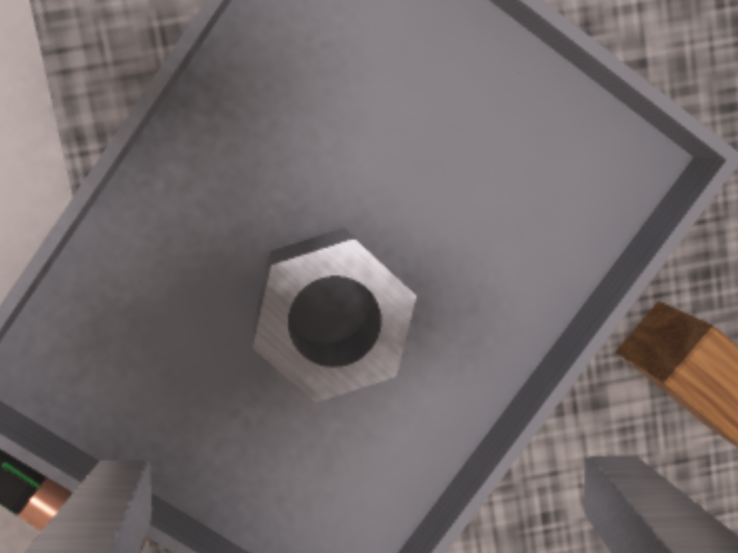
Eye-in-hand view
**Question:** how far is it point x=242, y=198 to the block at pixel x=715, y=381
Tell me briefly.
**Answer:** approx 13.5 cm

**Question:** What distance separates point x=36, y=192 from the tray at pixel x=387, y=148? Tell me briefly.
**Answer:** Somewhere around 9.9 cm.

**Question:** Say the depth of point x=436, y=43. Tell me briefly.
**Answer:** 19.7 cm.

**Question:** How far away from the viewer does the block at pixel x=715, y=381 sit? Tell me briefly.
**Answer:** 20.4 cm or so.

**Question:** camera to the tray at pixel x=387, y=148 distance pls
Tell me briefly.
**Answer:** About 20.1 cm from the camera.

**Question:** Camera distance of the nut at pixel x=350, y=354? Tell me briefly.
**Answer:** Depth: 19.8 cm.

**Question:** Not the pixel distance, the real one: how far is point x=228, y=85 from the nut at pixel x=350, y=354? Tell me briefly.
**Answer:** Roughly 8.0 cm in a straight line.

